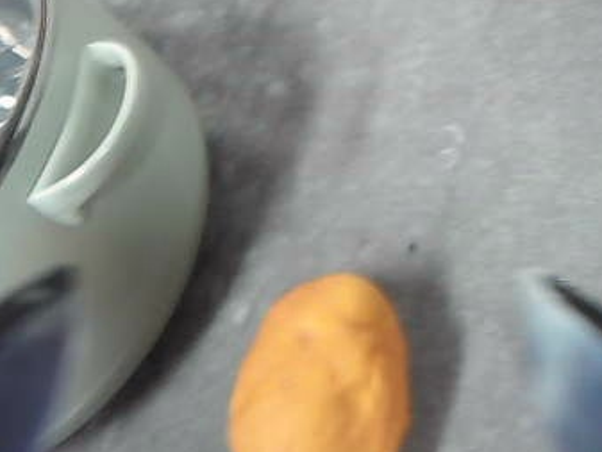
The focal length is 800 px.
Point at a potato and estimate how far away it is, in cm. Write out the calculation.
Position in the image: (324, 393)
Opposite edges: (235, 384), (411, 401)
Apparent span = sqrt((411 - 235)^2 + (401 - 384)^2) = 177 px
Actual span: about 6.5 cm
Depth = focal length * actual span / apparent span = 800 * 6.5 / 177 = 29.4 cm
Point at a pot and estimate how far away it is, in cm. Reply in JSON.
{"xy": [140, 206], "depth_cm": 34.4}
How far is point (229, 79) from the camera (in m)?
0.463
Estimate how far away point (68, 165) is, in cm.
30.5
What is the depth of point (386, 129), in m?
0.392
